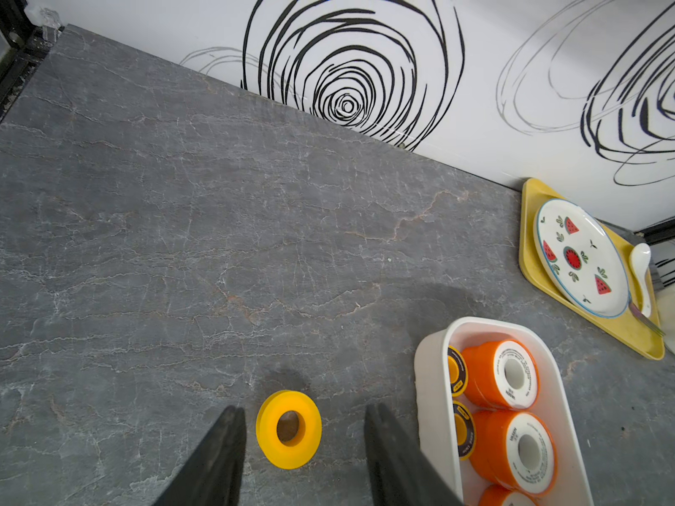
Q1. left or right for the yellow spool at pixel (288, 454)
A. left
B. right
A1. A

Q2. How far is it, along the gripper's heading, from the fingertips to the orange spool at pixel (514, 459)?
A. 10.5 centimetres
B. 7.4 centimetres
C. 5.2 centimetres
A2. A

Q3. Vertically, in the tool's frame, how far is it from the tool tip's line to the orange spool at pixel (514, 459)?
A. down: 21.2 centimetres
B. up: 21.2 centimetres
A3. A

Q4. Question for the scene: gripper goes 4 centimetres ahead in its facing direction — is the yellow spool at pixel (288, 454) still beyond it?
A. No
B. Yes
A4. B

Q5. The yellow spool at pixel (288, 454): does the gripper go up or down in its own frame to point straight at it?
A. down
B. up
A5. A

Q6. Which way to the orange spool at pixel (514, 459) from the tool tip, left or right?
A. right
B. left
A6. A

